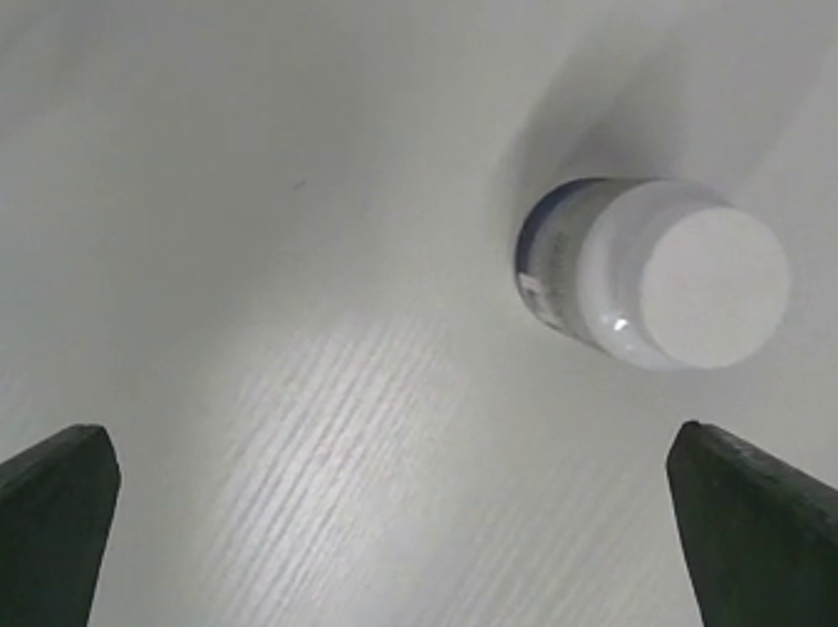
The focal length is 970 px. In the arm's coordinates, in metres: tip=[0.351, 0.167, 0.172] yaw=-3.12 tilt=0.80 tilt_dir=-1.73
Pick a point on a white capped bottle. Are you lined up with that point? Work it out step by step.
White capped bottle: at (660, 276)
Where the gripper would land if lowered straight down: (310, 338)
Gap right in the picture ≈ 0.073 m
Gap up in the picture ≈ 0.021 m
Picture right, in the arm's axes = (cos(yaw), sin(yaw)) = (cos(-3.12), sin(-3.12)) = (-1.000, -0.022)
Picture up, in the arm's axes = (-sin(yaw), cos(yaw)) = (0.022, -1.000)
Move = gap right × picture right + gap up × picture up = 0.073 × (-1.000, -0.022) + 0.021 × (0.022, -1.000) = (-0.073, -0.023) m
New position = tip + move = (0.351, 0.167) + (-0.073, -0.023) = (0.278, 0.144) m
Distance to move = √((-0.073)² + (-0.023)²) = 0.077 m
Lined up (within 0.02 m)? 0.077 ≥ 0.02, so no
